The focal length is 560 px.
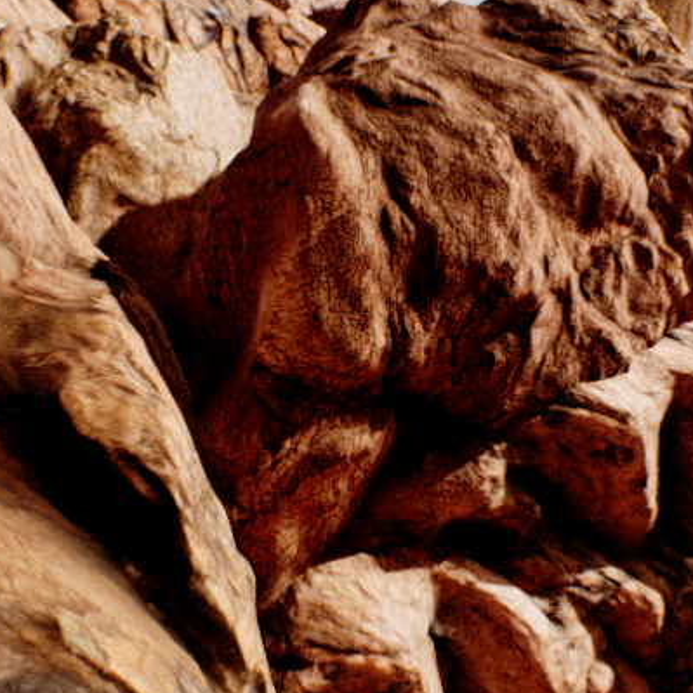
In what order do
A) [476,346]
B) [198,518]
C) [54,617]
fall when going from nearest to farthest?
1. [54,617]
2. [198,518]
3. [476,346]

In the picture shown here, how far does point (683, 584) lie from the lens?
418 inches

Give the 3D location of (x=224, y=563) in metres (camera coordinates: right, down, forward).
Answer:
(-1.80, 3.35, 8.77)

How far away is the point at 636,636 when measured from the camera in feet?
32.8

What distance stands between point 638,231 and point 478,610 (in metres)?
9.74

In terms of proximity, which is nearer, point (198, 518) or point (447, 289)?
point (198, 518)

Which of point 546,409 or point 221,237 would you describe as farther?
point 221,237

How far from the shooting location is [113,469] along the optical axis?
316 inches

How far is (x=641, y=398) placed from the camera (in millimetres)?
11535

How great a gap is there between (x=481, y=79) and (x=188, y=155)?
12239mm

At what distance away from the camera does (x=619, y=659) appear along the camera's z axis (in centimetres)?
1023

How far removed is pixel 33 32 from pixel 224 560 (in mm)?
20811

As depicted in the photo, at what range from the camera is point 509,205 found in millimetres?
11268

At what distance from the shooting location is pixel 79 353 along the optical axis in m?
9.32

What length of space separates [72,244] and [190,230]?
7660mm

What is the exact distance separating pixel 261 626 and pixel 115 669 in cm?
635

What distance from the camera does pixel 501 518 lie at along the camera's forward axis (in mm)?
11185

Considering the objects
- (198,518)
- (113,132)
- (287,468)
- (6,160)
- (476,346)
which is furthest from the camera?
(113,132)

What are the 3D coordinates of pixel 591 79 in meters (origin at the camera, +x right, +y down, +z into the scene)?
(6.42, -6.96, 13.95)

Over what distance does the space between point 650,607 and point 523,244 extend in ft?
25.1

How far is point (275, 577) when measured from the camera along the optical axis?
11.4 m

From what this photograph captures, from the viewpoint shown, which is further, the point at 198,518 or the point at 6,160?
the point at 6,160

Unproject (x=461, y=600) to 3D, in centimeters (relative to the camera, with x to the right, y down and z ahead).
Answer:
(234, 510, 1077)
